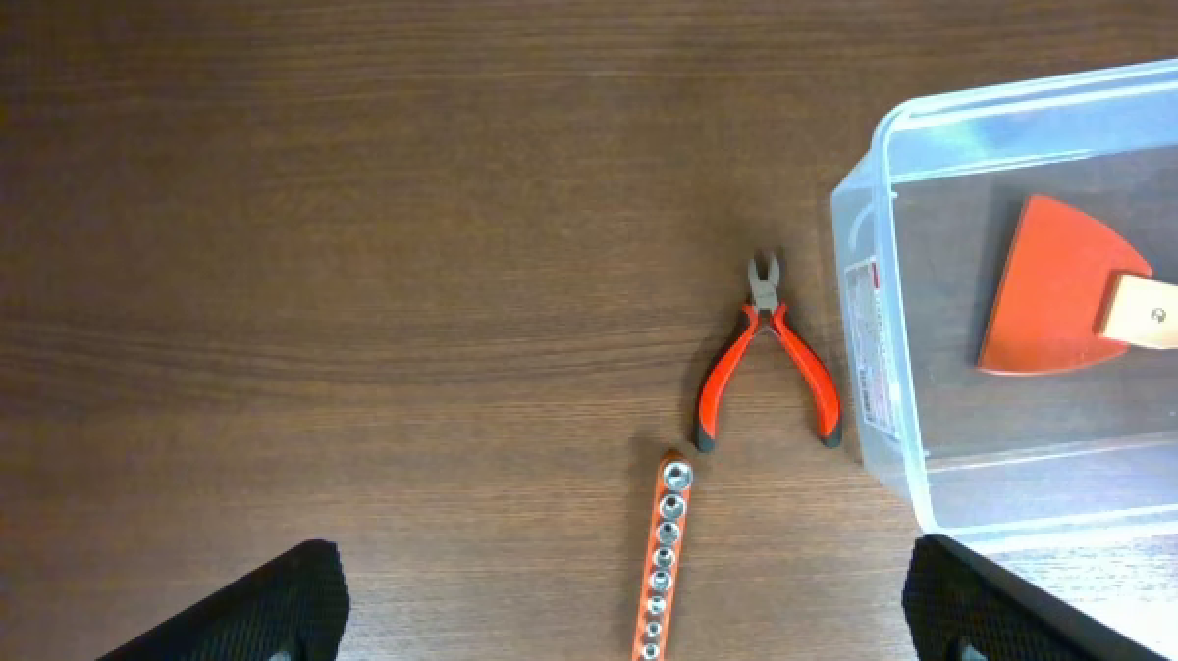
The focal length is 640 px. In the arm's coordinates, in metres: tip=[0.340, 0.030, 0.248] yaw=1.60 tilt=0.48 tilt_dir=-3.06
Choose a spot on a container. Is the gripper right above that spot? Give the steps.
Container: pixel (1102, 452)
Going straight down, the gripper lands at: (640, 415)
Error right in the picture ≈ 0.259 m
Error up in the picture ≈ -0.019 m
Picture right, in the arm's axes = (cos(yaw), sin(yaw)) = (cos(1.60), sin(1.60)) = (-0.029, 1.000)
Picture up, in the arm's axes = (-sin(yaw), cos(yaw)) = (-1.000, -0.029)
Move = error right · picture right + error up · picture up = 0.259 · (-0.029, 1.000) + (-0.019) · (-1.000, -0.029) = (0.011, 0.260) m
New position = tip + move = (0.340, 0.030) + (0.011, 0.260) = (0.351, 0.290) m
Length of the move = √(0.011² + 0.260²) = 0.260 m
Lined up (within 0.02 m)? 0.260 ≥ 0.02, so no
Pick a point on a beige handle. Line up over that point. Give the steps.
Beige handle: pixel (1163, 316)
Going straight down, the gripper lands at: (640, 415)
Error right in the picture ≈ 0.273 m
Error up in the picture ≈ 0.055 m
Picture right, in the arm's axes = (cos(yaw), sin(yaw)) = (cos(1.60), sin(1.60)) = (-0.029, 1.000)
Picture up, in the arm's axes = (-sin(yaw), cos(yaw)) = (-1.000, -0.029)
Move = error right · picture right + error up · picture up = 0.273 · (-0.029, 1.000) + 0.055 · (-1.000, -0.029) = (-0.063, 0.271) m
New position = tip + move = (0.340, 0.030) + (-0.063, 0.271) = (0.277, 0.301) m
Length of the move = √((-0.063)² + 0.271²) = 0.278 m
Lined up already (within 0.02 m)? 0.278 ≥ 0.02, so no
